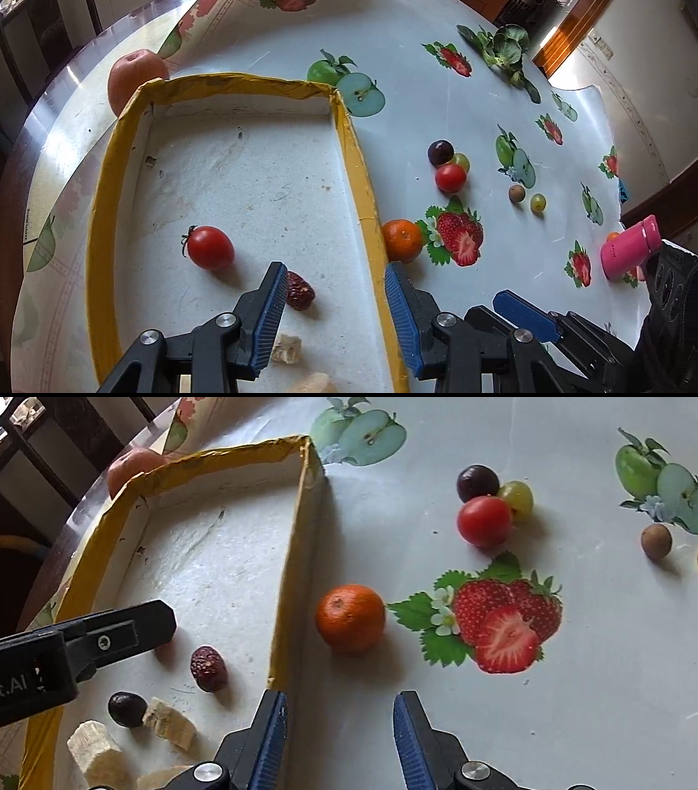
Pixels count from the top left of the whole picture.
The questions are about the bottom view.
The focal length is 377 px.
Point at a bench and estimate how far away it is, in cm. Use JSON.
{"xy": [602, 734], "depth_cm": 13.8}
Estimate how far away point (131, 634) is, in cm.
12.0
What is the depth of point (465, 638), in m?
0.188
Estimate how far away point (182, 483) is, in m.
0.303
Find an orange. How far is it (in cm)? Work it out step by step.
Pixel: (350, 617)
Endpoints: (350, 583), (350, 654)
Size in pixels = 654 - 583 = 71 px
Physical size ≈ 3.6 cm
Distance from the camera = focal length · physical size / size in pixels = 377 · 3.6 / 71 = 19.1 cm
